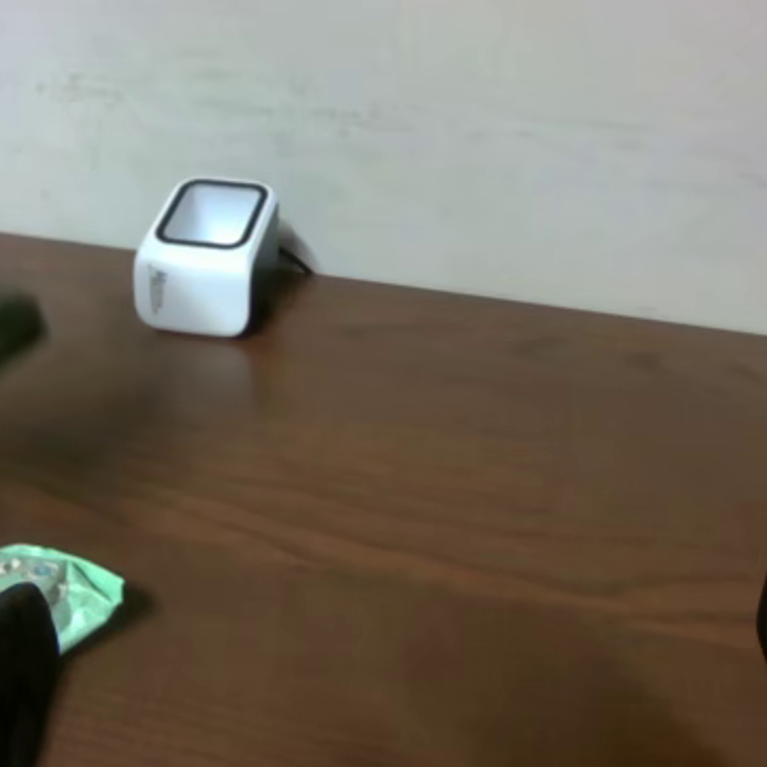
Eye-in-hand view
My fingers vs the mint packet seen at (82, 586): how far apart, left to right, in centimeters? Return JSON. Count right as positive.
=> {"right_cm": -12.5}
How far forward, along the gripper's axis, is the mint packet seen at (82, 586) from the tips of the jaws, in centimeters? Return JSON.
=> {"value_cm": 14.5}
